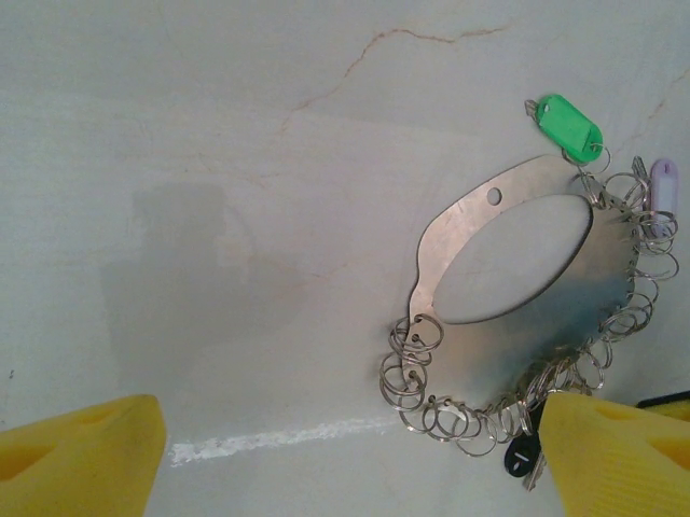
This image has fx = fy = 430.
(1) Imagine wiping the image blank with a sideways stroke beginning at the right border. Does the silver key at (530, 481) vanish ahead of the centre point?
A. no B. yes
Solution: B
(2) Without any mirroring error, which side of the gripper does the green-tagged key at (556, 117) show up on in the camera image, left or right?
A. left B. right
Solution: B
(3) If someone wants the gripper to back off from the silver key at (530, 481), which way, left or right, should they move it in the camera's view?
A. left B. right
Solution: A
